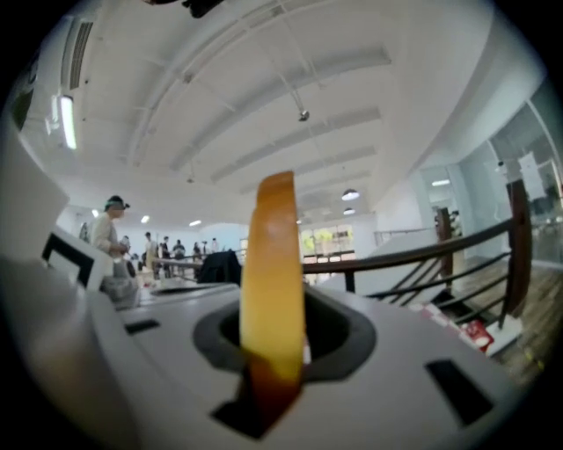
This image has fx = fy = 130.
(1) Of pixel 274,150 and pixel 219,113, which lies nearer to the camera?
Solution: pixel 219,113
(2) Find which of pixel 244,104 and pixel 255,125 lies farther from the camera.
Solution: pixel 255,125
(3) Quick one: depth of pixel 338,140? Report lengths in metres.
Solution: 3.02 m
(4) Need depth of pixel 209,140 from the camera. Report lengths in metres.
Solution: 2.37 m
